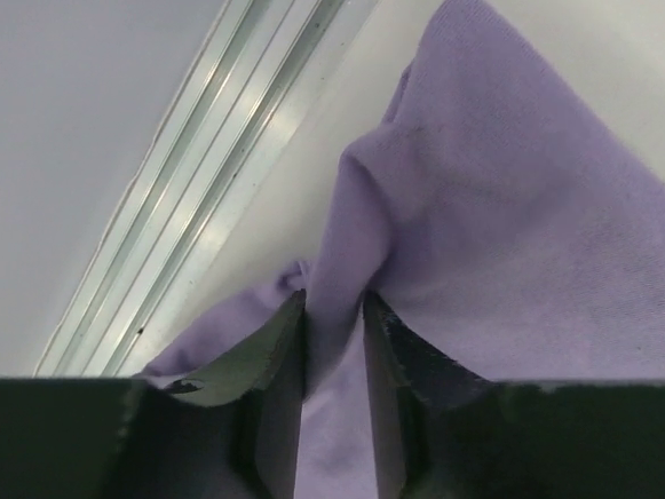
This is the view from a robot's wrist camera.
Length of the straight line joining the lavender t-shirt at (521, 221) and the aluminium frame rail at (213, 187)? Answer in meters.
0.125 meters.

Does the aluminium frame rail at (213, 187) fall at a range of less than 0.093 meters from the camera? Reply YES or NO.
NO.

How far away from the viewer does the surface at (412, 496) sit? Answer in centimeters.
6.7 centimeters.

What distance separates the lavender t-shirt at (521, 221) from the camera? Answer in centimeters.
14.7 centimeters.

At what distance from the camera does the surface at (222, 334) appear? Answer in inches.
7.5 inches.

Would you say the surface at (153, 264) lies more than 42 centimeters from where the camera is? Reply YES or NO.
NO.

